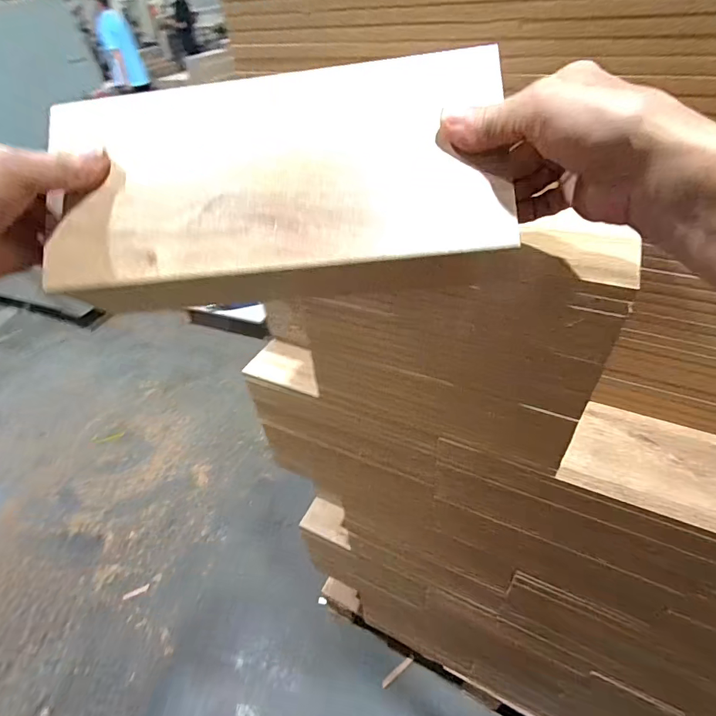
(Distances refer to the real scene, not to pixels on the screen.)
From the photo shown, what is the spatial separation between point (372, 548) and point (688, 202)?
0.81 metres

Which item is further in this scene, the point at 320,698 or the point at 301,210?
the point at 320,698

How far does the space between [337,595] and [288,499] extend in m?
0.46

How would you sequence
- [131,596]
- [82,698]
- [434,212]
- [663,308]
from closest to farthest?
[434,212]
[663,308]
[82,698]
[131,596]

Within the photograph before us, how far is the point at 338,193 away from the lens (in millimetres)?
261

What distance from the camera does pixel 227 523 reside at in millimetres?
1725

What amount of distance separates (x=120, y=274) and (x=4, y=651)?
6.200ft

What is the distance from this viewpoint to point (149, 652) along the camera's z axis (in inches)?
55.30

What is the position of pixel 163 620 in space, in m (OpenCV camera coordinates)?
(-0.681, 0.917, 1.480)

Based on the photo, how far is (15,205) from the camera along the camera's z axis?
25.4cm

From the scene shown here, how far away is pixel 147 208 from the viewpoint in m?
0.28

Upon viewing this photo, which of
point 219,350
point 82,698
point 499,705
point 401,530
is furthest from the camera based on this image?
point 219,350

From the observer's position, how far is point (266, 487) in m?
1.77

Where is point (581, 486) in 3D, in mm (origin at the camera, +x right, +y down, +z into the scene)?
(239, 137, 453)

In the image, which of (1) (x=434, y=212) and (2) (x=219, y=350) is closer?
(1) (x=434, y=212)

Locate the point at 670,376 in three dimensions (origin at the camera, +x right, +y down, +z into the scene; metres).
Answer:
(0.356, 0.021, 0.482)

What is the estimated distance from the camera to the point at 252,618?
144.6 cm

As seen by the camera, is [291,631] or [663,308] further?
[291,631]

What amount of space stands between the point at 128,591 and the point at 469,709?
121.8 cm

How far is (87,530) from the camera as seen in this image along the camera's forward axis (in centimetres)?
175.4

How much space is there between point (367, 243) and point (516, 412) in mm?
274

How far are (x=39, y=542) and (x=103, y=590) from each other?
0.44m

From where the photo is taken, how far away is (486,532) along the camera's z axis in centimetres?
69.2
